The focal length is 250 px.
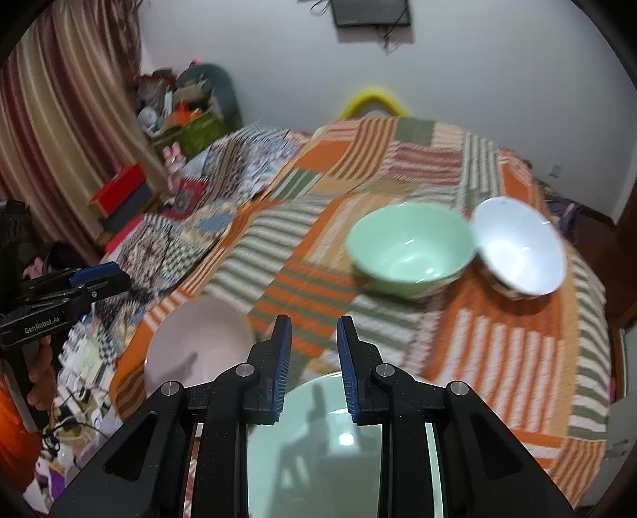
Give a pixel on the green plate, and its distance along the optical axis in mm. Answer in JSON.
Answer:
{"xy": [315, 450], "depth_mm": 171}

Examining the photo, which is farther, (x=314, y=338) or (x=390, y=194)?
(x=390, y=194)

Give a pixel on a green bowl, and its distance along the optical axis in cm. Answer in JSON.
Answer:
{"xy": [410, 251], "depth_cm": 29.6}

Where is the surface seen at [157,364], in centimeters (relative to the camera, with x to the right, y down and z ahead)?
(-18.6, 12.1, 23.9)

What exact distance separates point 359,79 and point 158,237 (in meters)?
1.286

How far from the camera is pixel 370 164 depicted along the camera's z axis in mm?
582

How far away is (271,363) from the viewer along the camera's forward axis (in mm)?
84

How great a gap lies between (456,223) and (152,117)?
1943 millimetres

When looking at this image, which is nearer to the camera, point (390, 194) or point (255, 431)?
point (255, 431)

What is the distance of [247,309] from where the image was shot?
312mm

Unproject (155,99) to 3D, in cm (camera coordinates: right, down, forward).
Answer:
(-114.9, -121.9, 123.4)

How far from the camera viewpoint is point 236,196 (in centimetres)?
80.1

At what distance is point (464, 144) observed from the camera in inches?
19.53

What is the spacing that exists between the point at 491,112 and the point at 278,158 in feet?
4.045

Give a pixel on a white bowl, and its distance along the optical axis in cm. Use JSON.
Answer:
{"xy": [520, 251], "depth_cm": 24.6}

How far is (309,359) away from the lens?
9.51 inches

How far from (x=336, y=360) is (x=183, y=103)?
1.727 meters

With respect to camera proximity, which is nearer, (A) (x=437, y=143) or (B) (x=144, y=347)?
(B) (x=144, y=347)

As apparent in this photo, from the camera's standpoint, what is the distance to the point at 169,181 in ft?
2.994

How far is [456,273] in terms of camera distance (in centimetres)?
19.4
